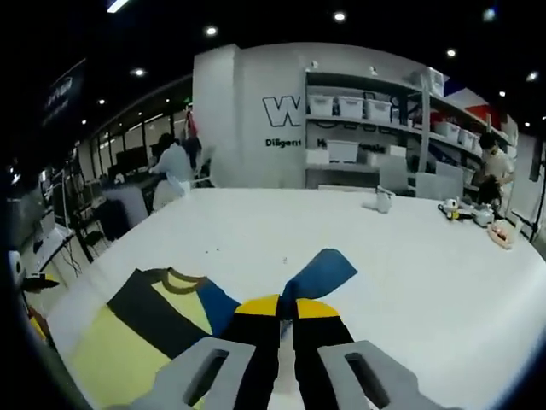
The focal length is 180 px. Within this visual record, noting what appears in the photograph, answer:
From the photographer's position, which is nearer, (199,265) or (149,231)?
(199,265)

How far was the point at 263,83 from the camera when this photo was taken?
2089 mm

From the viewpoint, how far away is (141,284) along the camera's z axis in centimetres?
33.8

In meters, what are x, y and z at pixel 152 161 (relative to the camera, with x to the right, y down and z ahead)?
(-2.573, -1.020, 2.767)

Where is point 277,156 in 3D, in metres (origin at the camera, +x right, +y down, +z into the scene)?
(-0.078, -0.823, 2.528)

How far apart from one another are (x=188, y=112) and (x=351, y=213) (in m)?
2.562

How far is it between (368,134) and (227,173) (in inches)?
82.65

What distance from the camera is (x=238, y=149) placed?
94.13 inches

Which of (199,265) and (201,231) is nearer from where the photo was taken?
(199,265)

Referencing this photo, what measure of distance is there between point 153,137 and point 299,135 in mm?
3328

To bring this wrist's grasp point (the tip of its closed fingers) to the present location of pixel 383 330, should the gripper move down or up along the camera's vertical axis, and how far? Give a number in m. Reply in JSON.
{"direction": "down", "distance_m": 0.166}

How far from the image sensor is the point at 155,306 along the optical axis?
0.948ft

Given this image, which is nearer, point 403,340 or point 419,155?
point 403,340

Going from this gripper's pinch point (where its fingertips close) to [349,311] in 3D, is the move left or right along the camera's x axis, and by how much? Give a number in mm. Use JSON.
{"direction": "right", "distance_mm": 121}

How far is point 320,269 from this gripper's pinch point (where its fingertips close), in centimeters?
3.0

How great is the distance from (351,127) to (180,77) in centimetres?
337.1

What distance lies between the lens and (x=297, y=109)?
7.257 feet

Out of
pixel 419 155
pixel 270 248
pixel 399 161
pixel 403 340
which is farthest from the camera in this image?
pixel 419 155

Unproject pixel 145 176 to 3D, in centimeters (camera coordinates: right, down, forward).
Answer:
(-181.7, -49.3, 184.2)

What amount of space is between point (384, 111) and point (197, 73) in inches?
102.66

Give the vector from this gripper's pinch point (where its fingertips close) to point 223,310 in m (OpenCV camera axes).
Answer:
(-0.129, 0.138, 0.183)

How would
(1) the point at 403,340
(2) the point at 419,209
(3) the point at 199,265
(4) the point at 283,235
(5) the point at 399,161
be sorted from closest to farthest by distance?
(1) the point at 403,340, (3) the point at 199,265, (4) the point at 283,235, (2) the point at 419,209, (5) the point at 399,161

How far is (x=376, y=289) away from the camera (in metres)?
0.348

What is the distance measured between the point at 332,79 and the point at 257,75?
3.604ft

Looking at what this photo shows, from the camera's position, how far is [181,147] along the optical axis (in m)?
1.884

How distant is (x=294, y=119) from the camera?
7.469ft

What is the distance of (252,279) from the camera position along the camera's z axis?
402 millimetres
